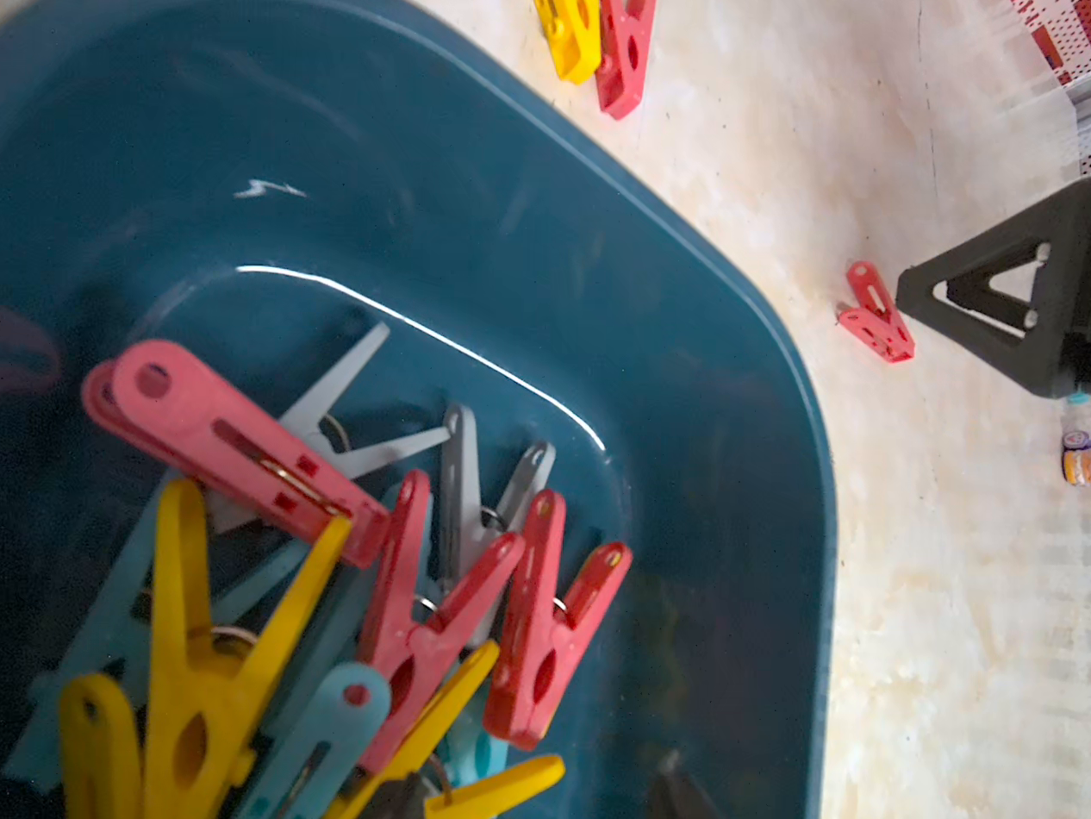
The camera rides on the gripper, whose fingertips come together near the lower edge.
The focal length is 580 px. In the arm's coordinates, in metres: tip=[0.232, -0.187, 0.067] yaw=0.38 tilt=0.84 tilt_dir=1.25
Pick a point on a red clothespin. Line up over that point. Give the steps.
Red clothespin: at (543, 640)
Spot straight below the gripper: (448, 759)
Error right in the picture ≈ 0.024 m
Error up in the picture ≈ 0.020 m
Picture right, in the arm's axes = (cos(yaw), sin(yaw)) = (cos(0.38), sin(0.38)) = (0.929, 0.371)
Picture up, in the arm's axes = (-sin(yaw), cos(yaw)) = (-0.371, 0.929)
Move = error right × picture right + error up × picture up = 0.024 × (0.929, 0.371) + 0.020 × (-0.371, 0.929) = (0.015, 0.027) m
New position = tip + move = (0.232, -0.187) + (0.015, 0.027) = (0.247, -0.160) m
Length of the move = √(0.015² + 0.027²) = 0.031 m
Lined up already (within 0.02 m)? 0.031 ≥ 0.02, so no
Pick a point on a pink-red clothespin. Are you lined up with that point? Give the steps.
Pink-red clothespin: at (870, 321)
Spot straight below the gripper: (448, 759)
Error right in the picture ≈ 0.228 m
Error up in the picture ≈ 0.144 m
Picture right, in the arm's axes = (cos(yaw), sin(yaw)) = (cos(0.38), sin(0.38)) = (0.929, 0.371)
Picture up, in the arm's axes = (-sin(yaw), cos(yaw)) = (-0.371, 0.929)
Move = error right × picture right + error up × picture up = 0.228 × (0.929, 0.371) + 0.144 × (-0.371, 0.929) = (0.158, 0.218) m
New position = tip + move = (0.232, -0.187) + (0.158, 0.218) = (0.390, 0.031) m
Length of the move = √(0.158² + 0.218²) = 0.269 m
Lined up (within 0.02 m)? 0.269 ≥ 0.02, so no
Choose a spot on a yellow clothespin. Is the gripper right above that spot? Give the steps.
Yellow clothespin: at (577, 8)
Spot straight below the gripper: (448, 759)
Error right in the picture ≈ 0.048 m
Error up in the picture ≈ 0.198 m
Picture right, in the arm's axes = (cos(yaw), sin(yaw)) = (cos(0.38), sin(0.38)) = (0.929, 0.371)
Picture up, in the arm's axes = (-sin(yaw), cos(yaw)) = (-0.371, 0.929)
Move = error right × picture right + error up × picture up = 0.048 × (0.929, 0.371) + 0.198 × (-0.371, 0.929) = (-0.029, 0.202) m
New position = tip + move = (0.232, -0.187) + (-0.029, 0.202) = (0.203, 0.015) m
Length of the move = √((-0.029)² + 0.202²) = 0.204 m
Lined up (within 0.02 m)? 0.204 ≥ 0.02, so no
